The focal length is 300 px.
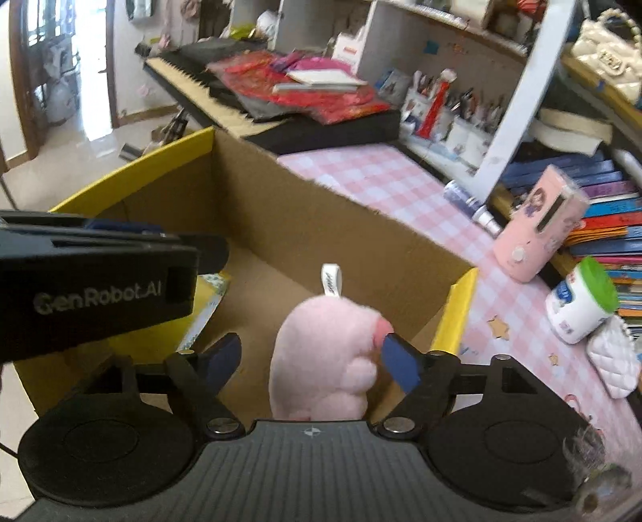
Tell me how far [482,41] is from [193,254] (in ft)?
2.834

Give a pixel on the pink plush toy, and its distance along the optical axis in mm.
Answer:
(325, 353), 175 mm

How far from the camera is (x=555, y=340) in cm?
30.7

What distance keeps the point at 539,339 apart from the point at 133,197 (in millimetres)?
477

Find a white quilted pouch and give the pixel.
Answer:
(614, 361)

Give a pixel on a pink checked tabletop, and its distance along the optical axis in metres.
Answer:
(384, 176), 0.467 metres

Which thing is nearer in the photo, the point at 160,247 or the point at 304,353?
the point at 160,247

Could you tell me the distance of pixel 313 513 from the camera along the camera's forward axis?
34 millimetres

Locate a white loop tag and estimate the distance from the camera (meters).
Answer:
(332, 281), 0.198 meters

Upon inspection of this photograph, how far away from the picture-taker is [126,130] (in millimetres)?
1863

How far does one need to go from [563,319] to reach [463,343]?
188 mm

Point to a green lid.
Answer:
(598, 284)

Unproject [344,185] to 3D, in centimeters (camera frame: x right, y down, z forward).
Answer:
(5.0, -11.8, 42.4)

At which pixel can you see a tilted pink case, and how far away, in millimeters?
[538, 224], 309 millimeters

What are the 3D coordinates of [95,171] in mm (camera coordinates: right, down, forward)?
(-1387, -612, 1501)

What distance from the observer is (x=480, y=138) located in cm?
54.7

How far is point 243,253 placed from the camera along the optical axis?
30.0cm

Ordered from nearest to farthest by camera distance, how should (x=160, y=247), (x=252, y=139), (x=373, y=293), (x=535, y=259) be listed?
(x=160, y=247) < (x=373, y=293) < (x=535, y=259) < (x=252, y=139)

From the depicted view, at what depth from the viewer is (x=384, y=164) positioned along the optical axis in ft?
1.633

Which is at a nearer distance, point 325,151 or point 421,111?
point 325,151

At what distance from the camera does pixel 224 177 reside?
255mm

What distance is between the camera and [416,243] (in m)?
0.189

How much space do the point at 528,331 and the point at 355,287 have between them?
266mm
